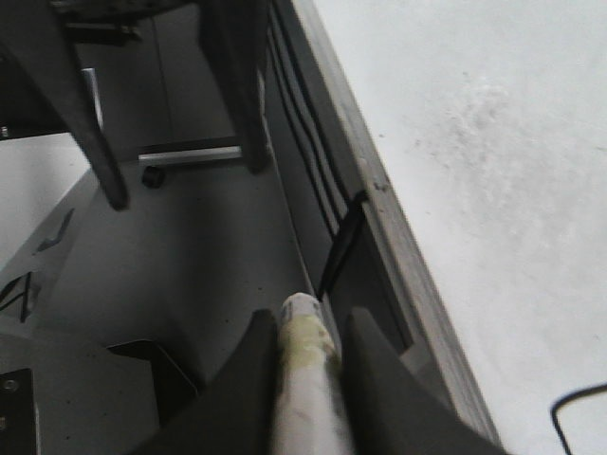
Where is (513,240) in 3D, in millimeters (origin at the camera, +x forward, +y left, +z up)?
(275, -121, -13)

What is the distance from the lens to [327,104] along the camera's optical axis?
0.41 m

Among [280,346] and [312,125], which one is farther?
[312,125]

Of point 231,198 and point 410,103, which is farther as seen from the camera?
point 231,198

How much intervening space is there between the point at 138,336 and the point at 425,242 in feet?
3.34

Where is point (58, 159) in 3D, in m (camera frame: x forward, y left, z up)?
(0.455, 0.242, 0.056)

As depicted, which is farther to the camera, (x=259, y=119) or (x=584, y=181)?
(x=584, y=181)

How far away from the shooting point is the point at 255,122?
0.575 ft

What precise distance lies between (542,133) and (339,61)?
191 millimetres

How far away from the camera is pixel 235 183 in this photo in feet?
4.64

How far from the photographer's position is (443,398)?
28.7 centimetres

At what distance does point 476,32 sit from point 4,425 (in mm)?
417

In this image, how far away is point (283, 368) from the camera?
101mm

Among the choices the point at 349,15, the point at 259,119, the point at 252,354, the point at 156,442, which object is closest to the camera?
the point at 156,442

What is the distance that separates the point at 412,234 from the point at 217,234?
1.06 m

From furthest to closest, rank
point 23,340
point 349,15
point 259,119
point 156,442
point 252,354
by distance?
point 23,340
point 349,15
point 259,119
point 252,354
point 156,442

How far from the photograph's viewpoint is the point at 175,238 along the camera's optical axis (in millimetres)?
1307

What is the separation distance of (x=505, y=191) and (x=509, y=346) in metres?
0.09

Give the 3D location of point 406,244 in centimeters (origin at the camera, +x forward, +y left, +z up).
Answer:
(31.7, -6.8, -1.8)

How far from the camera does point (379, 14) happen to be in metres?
0.39

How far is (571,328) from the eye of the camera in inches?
9.63

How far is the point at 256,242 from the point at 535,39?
108.5 centimetres

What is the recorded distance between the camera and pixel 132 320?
46.32 inches
